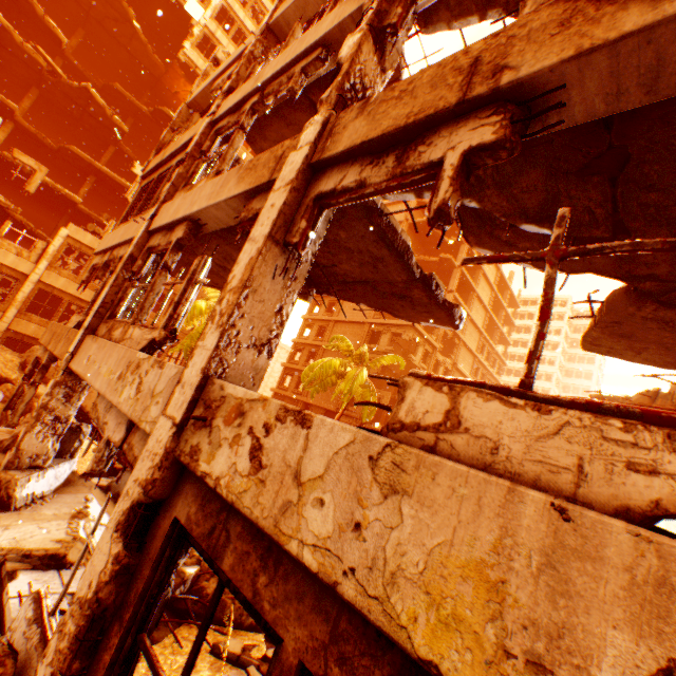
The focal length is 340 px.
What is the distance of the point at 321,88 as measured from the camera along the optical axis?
619cm

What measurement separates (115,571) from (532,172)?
15.3 feet

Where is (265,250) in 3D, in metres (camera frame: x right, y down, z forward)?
(-0.68, -0.82, 3.19)

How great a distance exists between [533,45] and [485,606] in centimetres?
304

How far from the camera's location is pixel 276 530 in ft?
5.88

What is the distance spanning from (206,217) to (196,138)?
3.50 metres

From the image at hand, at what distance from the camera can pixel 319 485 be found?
174 centimetres

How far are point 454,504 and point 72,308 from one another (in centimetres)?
3254

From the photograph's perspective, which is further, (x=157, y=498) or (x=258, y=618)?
(x=157, y=498)

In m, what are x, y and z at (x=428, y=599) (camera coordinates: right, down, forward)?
(0.33, 0.96, 1.24)

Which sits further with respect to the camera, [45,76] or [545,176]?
[45,76]

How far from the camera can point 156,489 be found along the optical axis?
266 cm

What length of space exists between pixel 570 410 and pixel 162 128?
3431 cm

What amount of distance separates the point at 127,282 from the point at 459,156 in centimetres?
666

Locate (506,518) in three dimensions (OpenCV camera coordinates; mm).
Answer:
(598, 639, 1200)

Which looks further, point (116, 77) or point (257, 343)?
point (116, 77)

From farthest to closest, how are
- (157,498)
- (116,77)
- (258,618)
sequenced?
1. (116,77)
2. (157,498)
3. (258,618)

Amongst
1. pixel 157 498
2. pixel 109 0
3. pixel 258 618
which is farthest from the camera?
pixel 109 0

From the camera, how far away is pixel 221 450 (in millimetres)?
2371

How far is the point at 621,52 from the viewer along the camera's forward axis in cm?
181

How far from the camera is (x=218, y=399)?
8.76 feet

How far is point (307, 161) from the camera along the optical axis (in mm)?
3455

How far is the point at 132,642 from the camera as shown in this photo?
238 cm
